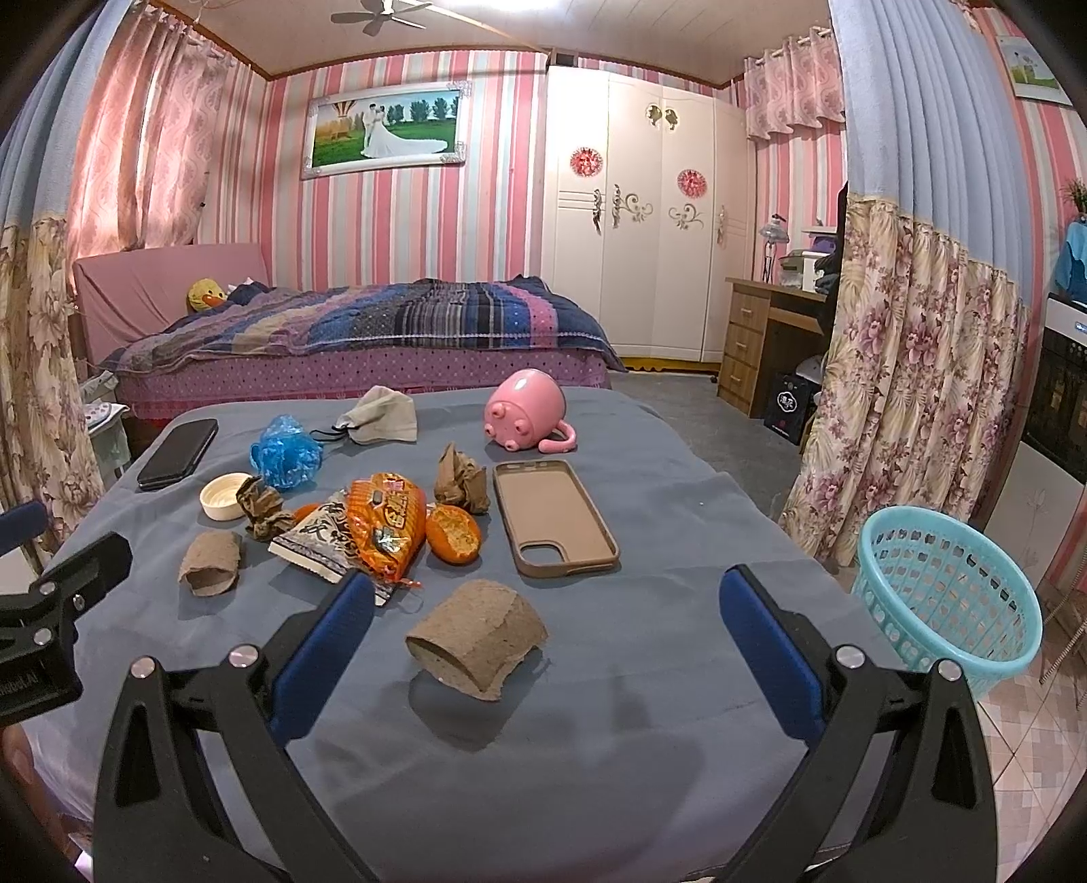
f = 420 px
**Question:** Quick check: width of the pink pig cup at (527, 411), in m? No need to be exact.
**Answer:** 0.09 m

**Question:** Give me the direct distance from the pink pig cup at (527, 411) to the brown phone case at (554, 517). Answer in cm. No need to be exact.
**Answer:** 13 cm

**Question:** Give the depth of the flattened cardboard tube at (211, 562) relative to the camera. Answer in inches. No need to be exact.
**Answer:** 8 in

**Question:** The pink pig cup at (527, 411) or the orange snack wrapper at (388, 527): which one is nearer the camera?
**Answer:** the orange snack wrapper

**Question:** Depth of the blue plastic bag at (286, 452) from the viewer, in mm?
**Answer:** 343 mm

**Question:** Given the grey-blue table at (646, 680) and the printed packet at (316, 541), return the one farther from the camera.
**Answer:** the printed packet

